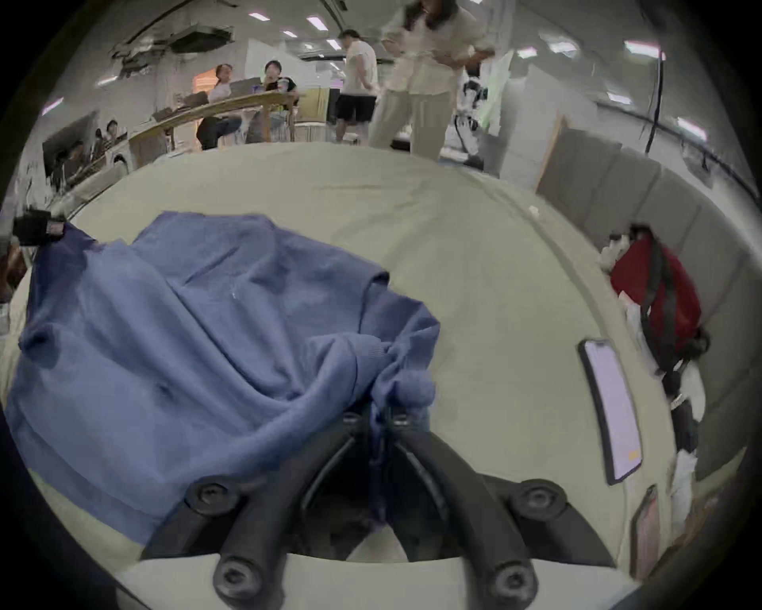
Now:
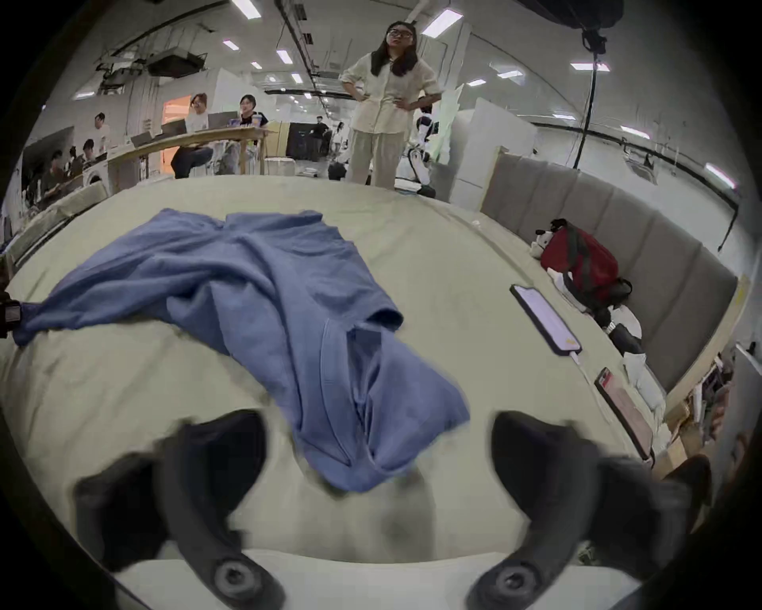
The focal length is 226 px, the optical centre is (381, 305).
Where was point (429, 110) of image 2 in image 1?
[476, 73]
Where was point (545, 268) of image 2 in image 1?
[618, 292]
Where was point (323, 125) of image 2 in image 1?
[366, 90]
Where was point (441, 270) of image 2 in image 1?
[469, 313]
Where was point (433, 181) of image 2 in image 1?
[482, 151]
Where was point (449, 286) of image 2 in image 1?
[476, 361]
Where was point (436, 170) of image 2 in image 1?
[485, 140]
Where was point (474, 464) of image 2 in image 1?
out of view
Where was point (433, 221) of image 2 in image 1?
[474, 204]
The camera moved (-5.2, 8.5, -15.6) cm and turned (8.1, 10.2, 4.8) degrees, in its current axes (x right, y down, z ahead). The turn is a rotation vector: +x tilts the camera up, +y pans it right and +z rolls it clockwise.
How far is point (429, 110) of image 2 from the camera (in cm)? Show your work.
Same point in image 1: (476, 73)
Lens distortion: too large to triangulate
Depth by eye ≈ 205.4 cm
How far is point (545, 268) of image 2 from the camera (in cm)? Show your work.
Same point in image 1: (618, 292)
Lens distortion: too large to triangulate
Depth by eye ≈ 53.7 cm
